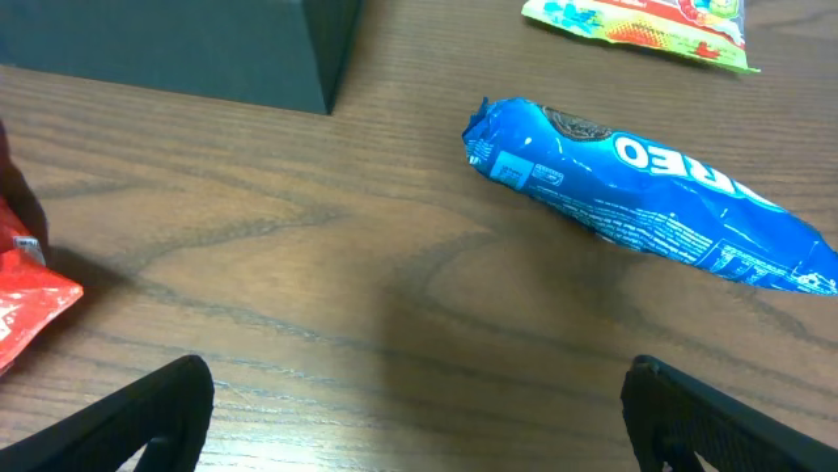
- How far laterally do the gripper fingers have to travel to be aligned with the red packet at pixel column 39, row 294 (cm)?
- The lateral move that lines the hand up with the red packet at pixel column 39, row 294 is 15.3 centimetres left.
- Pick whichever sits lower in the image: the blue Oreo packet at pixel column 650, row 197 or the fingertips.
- In the image, the fingertips appear lower than the blue Oreo packet at pixel column 650, row 197.
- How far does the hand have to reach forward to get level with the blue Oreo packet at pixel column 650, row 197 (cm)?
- The approach-axis offset between the TCP and the blue Oreo packet at pixel column 650, row 197 is 11.0 centimetres.
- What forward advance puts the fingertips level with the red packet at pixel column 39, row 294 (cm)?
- Along the tool axis, the red packet at pixel column 39, row 294 sits beyond the tool tip by 7.2 centimetres.
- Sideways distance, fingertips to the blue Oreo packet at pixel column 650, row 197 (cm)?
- With respect to the gripper tips, the lateral displacement of the blue Oreo packet at pixel column 650, row 197 is 10.5 centimetres right.
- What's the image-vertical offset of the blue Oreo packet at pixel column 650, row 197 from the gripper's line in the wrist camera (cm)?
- The up/down offset of the blue Oreo packet at pixel column 650, row 197 from the tool axis, in the gripper's frame, is 0.7 centimetres up.
